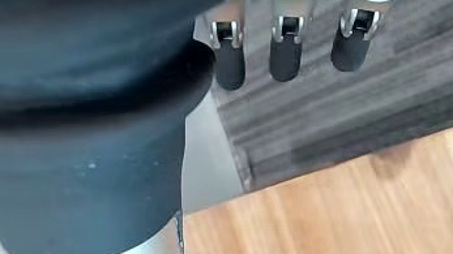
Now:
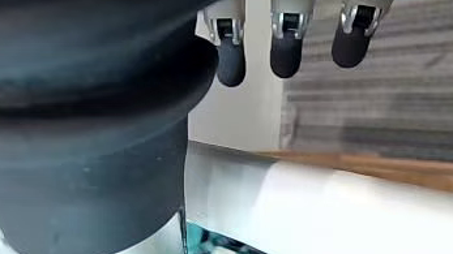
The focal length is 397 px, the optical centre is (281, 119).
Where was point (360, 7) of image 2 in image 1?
on the gripper
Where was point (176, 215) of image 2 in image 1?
on the gripper
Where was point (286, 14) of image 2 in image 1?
on the gripper
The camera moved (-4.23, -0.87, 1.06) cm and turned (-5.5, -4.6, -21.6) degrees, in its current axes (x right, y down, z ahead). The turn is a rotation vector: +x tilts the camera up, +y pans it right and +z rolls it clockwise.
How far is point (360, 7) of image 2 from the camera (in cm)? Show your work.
Same point in image 1: it moves with the camera, so can't triangulate
Estimated depth ~ 15.3 cm
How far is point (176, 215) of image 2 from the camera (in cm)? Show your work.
Same point in image 1: it moves with the camera, so can't triangulate
Estimated depth ~ 7.3 cm
